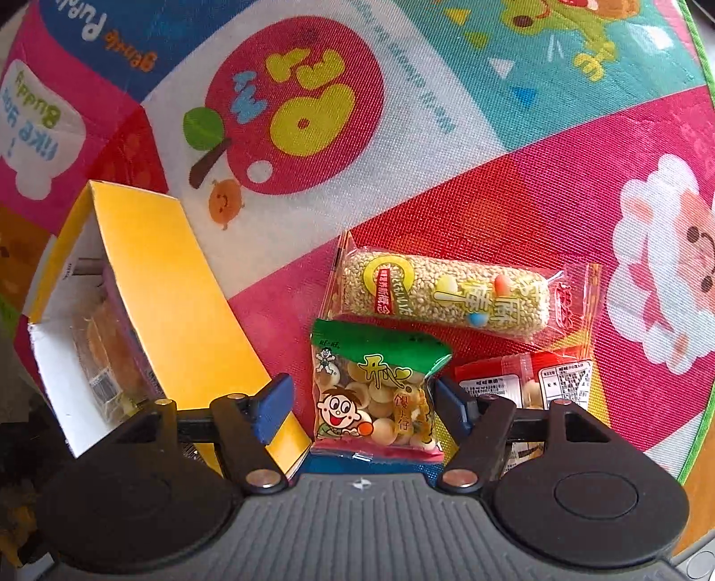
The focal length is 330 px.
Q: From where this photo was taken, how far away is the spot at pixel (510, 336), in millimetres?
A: 137 mm
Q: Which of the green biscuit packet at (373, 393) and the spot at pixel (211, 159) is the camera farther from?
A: the spot at pixel (211, 159)
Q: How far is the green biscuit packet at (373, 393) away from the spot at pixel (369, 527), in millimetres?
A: 110 mm
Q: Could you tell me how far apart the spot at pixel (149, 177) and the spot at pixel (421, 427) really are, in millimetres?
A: 255 mm
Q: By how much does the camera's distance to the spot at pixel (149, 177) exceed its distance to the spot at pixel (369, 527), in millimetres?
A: 161 mm
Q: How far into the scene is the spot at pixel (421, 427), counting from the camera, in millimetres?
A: 150 mm
